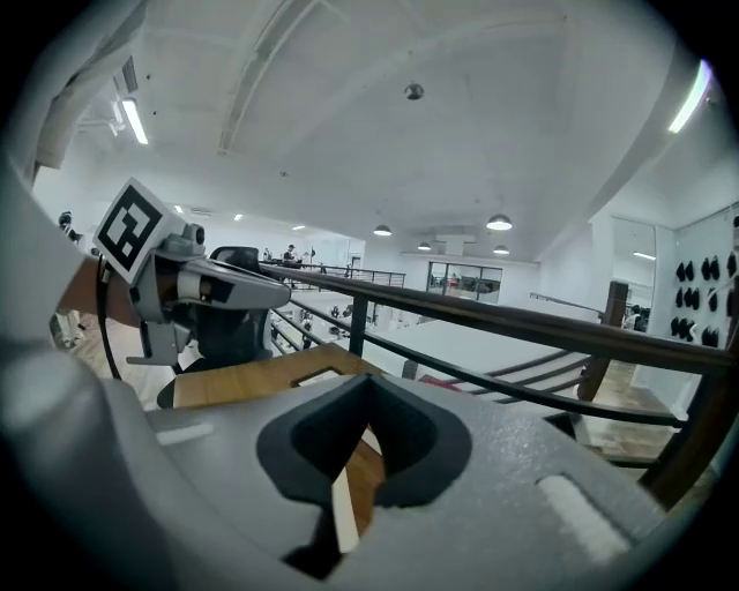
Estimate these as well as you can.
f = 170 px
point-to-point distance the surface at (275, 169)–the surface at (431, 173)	3.4m.
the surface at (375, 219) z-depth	5.3m.
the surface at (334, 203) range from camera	4.6m.
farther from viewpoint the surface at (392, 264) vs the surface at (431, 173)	The surface at (392, 264).
